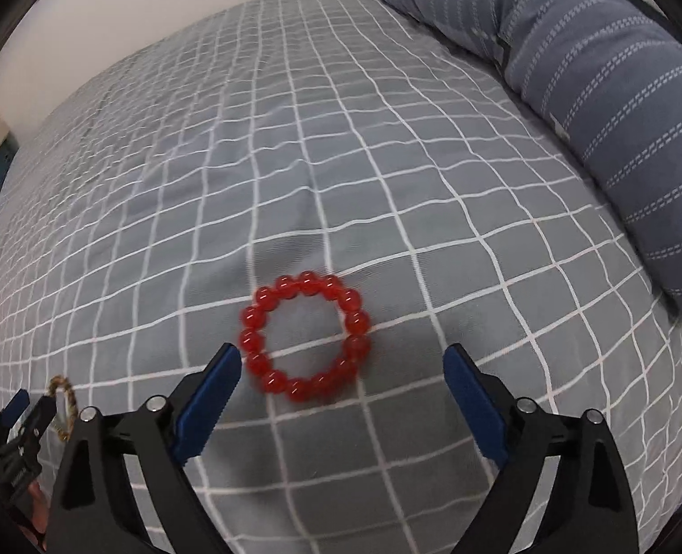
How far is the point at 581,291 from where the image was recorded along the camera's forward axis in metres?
0.131

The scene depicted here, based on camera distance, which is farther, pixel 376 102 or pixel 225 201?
pixel 376 102

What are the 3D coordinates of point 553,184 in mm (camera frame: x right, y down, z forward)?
(191, -83, 181)

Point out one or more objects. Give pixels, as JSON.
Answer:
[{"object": "red bead bracelet", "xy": [306, 337]}, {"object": "long blue striped pillow", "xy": [605, 95]}]

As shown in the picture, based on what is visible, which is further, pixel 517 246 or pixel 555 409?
pixel 517 246

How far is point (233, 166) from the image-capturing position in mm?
221

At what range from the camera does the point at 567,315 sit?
12.6cm

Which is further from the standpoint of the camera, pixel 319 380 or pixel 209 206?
pixel 209 206

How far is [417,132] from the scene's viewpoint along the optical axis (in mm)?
223

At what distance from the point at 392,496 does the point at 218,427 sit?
98 mm

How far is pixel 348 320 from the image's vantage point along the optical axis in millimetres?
144

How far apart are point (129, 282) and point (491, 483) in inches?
10.90

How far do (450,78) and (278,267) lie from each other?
0.350 m

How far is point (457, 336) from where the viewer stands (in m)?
0.135

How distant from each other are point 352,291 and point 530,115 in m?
0.330

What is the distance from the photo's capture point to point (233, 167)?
221 millimetres

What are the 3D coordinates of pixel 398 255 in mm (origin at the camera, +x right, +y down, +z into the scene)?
(35, -13, 162)

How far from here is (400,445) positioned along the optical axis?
11.4 centimetres
